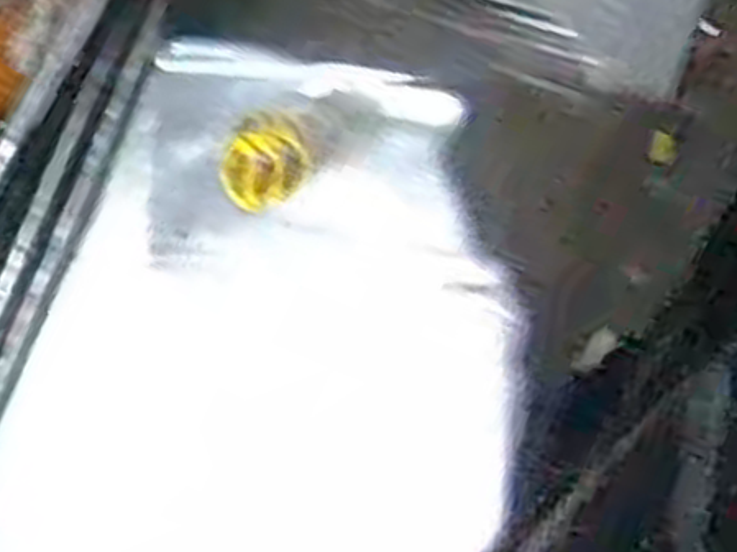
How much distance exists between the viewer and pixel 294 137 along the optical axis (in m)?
0.682

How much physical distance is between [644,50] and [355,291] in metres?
0.215

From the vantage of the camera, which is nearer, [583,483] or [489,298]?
[583,483]

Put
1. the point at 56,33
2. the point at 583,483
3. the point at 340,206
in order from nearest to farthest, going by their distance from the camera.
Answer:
the point at 56,33
the point at 583,483
the point at 340,206

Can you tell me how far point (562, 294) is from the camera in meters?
0.668

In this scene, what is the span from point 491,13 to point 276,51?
0.427ft

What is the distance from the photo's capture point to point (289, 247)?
679 millimetres

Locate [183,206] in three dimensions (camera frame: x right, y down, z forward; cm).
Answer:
(-10.0, -3.8, 66.6)

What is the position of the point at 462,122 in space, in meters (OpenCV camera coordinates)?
(0.052, -0.086, 0.691)

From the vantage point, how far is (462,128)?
0.690 meters

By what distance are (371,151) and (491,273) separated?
9.3 cm

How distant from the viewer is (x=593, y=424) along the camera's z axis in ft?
2.046

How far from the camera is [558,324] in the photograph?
2.173ft

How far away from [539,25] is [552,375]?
0.207m

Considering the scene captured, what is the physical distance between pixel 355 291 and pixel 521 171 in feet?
0.369

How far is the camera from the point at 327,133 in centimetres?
68.6

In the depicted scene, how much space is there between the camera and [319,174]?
67.7 centimetres

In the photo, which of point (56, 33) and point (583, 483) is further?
point (583, 483)

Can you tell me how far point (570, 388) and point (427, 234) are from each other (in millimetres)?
110

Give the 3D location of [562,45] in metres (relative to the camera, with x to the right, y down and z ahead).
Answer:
(0.112, -0.134, 0.715)

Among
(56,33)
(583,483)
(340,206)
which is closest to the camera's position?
(56,33)

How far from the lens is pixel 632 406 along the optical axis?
0.607 meters
